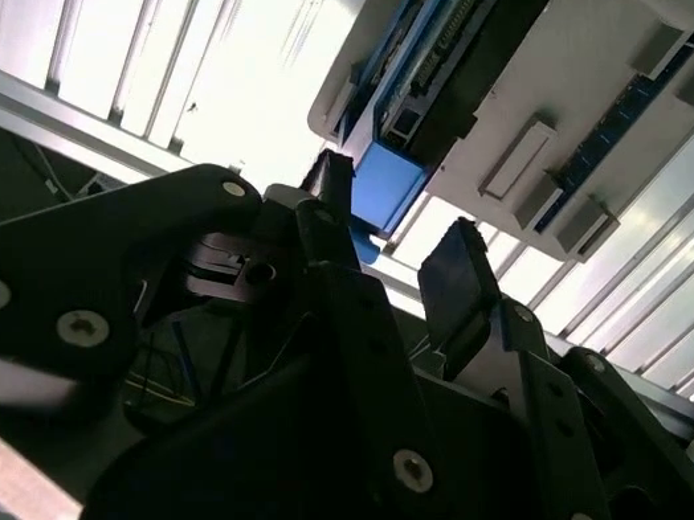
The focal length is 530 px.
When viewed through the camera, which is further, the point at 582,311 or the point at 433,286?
the point at 582,311

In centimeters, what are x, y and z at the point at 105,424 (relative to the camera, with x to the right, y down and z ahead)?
(-3.0, 2.0, 6.6)

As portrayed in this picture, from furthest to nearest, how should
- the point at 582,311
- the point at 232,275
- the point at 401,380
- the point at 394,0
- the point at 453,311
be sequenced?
the point at 582,311, the point at 394,0, the point at 453,311, the point at 232,275, the point at 401,380

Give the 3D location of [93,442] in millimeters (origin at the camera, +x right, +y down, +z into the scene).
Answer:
(-30, 22, 64)

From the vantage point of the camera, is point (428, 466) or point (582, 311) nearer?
point (428, 466)

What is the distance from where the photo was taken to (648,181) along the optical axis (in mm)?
339

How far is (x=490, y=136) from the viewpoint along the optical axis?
1.038 feet

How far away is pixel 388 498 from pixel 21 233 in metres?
0.060

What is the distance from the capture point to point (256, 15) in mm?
295

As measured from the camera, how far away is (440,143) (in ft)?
0.556

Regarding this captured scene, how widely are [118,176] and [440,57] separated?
0.872 feet

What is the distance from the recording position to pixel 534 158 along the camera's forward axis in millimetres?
315

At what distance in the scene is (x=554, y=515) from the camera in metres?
0.067

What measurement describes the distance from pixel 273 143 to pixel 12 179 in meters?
1.207

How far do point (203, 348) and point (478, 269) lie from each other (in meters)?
1.423

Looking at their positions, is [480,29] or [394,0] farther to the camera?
[394,0]

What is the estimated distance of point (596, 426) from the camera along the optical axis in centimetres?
10.2

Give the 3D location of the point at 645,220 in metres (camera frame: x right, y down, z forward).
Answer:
(0.206, -0.027, 0.354)

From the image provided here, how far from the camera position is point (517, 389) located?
0.092m

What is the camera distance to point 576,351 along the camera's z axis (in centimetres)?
11.6

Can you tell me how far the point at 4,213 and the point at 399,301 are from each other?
129.2 cm

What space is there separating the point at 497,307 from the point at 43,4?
31.5 centimetres

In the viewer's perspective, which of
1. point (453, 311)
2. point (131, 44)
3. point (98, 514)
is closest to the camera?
point (98, 514)
